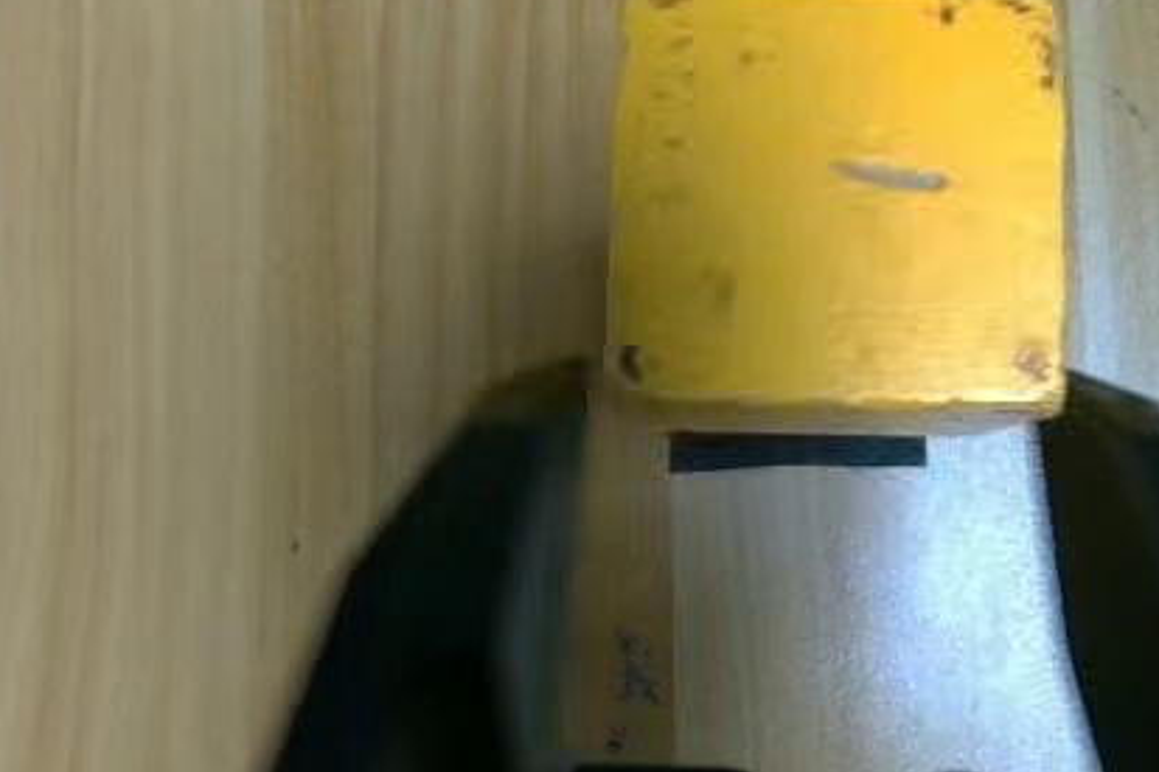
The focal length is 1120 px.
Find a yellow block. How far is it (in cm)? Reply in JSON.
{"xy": [840, 150], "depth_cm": 9.9}
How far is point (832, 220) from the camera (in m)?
0.098
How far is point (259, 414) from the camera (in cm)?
21.0
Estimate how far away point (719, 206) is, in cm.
9.8
